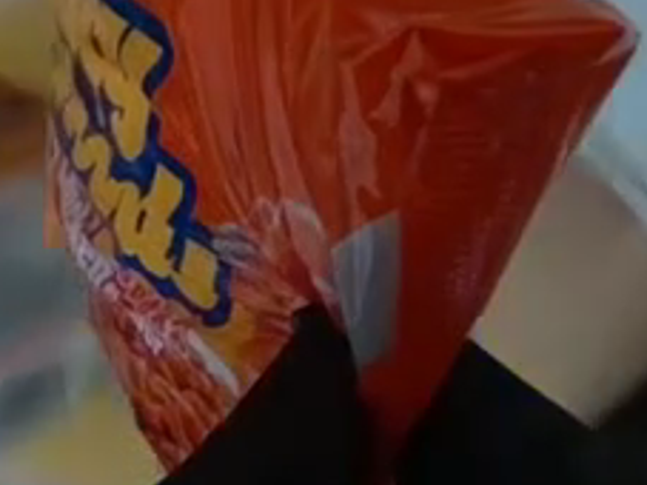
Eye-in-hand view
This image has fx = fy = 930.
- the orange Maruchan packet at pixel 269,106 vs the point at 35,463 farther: The point at 35,463.
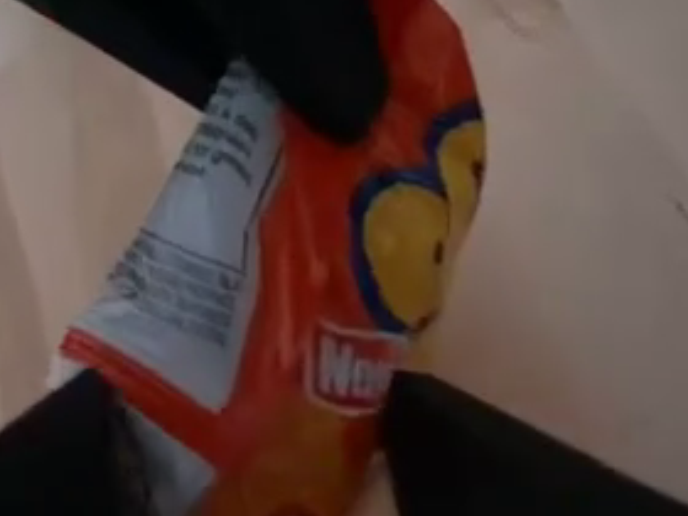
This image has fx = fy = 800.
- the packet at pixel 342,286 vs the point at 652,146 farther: The point at 652,146.
